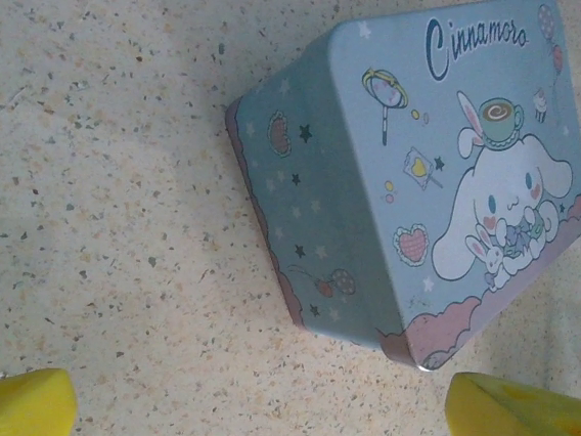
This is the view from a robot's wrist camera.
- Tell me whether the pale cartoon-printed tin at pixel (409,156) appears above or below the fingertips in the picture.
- In the picture, the pale cartoon-printed tin at pixel (409,156) is above the fingertips.
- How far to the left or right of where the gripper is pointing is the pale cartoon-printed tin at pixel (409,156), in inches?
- Estimate: 2.1 inches right.
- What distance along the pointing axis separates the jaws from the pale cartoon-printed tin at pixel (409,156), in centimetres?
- Close to 7.5 centimetres.
